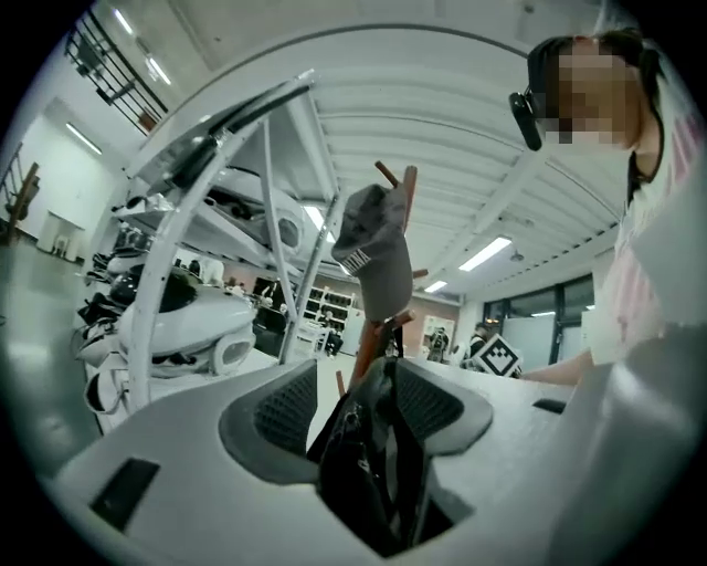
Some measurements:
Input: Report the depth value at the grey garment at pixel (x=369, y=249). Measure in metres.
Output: 0.257
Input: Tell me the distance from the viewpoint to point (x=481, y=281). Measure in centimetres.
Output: 376.6
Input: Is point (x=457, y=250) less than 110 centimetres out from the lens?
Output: No.
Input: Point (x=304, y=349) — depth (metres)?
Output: 3.488
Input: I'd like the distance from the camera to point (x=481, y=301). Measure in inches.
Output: 162.6
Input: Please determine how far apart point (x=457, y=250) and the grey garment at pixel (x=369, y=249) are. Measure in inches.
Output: 112.1
